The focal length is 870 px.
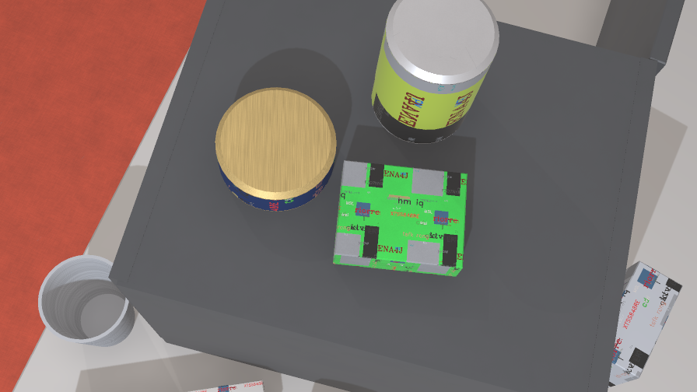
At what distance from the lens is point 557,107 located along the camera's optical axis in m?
0.666

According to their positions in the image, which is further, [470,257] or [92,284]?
[92,284]

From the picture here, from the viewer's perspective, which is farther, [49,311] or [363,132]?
[49,311]

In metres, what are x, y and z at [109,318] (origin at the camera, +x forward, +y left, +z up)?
(0.845, 0.234, -0.120)

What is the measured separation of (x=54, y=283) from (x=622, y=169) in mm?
492

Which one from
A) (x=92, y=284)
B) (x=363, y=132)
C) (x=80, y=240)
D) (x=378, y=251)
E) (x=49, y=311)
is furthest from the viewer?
(x=80, y=240)

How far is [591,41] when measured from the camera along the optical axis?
3.225ft

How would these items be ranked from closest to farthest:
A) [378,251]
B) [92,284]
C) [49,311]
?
[378,251] < [49,311] < [92,284]

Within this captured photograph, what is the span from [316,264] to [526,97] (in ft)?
0.687

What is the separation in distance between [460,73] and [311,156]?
0.122 m

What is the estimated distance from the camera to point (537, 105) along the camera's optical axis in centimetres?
66.5

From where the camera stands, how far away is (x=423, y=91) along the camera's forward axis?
562mm

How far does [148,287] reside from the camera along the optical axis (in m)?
0.602

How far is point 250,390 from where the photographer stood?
2.619 feet

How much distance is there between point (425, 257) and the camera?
593 mm

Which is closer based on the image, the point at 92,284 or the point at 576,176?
the point at 576,176

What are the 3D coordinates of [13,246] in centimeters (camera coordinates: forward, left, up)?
(171.5, 66.3, -10.1)

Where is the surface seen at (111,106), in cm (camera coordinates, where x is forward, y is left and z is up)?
(182.3, 49.9, 18.9)

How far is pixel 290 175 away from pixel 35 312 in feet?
4.079

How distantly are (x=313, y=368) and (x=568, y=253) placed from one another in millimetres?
250

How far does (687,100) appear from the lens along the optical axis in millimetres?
967

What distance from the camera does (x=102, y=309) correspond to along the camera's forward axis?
0.848m

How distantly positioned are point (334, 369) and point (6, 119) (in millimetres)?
1316
